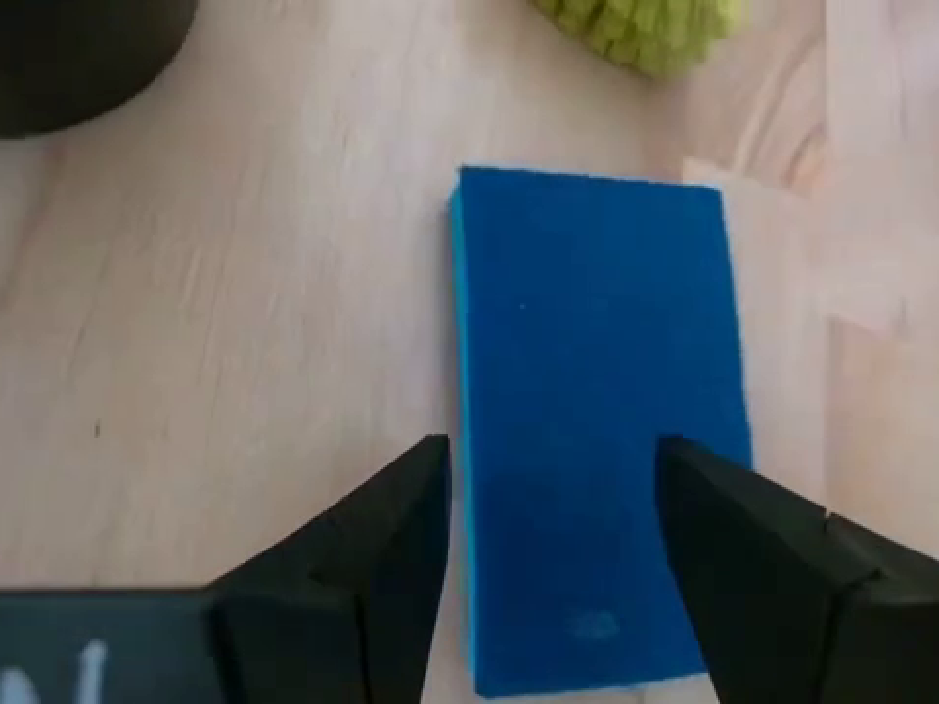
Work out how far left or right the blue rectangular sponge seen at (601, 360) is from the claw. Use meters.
right 0.011 m
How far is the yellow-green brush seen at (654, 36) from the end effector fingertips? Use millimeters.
~110 mm
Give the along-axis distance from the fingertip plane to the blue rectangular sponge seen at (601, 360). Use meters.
~0.029 m
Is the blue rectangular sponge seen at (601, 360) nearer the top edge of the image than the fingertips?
yes
